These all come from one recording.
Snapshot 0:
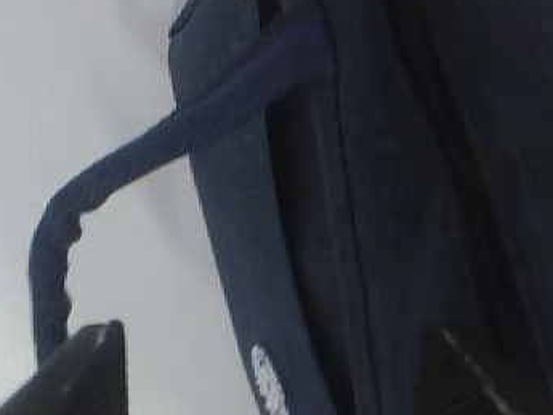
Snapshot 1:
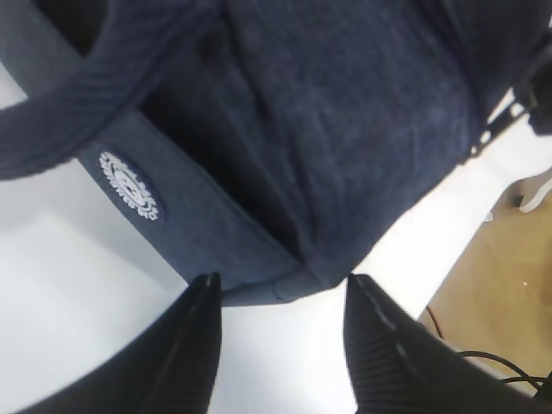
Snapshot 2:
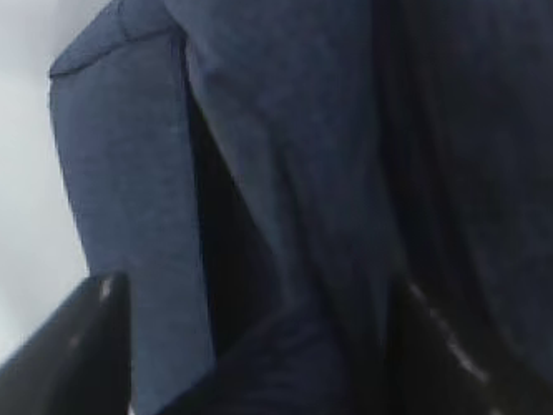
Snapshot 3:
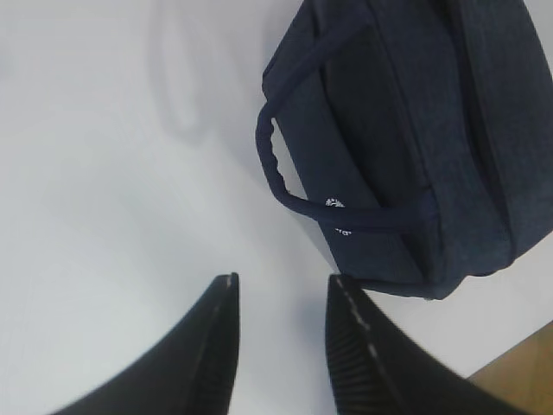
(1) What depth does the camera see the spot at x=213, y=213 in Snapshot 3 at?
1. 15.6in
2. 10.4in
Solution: 1
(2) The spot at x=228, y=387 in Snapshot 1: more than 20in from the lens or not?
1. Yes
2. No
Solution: 2
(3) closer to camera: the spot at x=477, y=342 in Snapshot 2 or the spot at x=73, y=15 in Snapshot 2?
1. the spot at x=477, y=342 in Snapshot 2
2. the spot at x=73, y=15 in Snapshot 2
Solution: 1
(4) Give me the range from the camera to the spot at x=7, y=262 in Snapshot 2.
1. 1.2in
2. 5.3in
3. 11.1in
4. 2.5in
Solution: 3
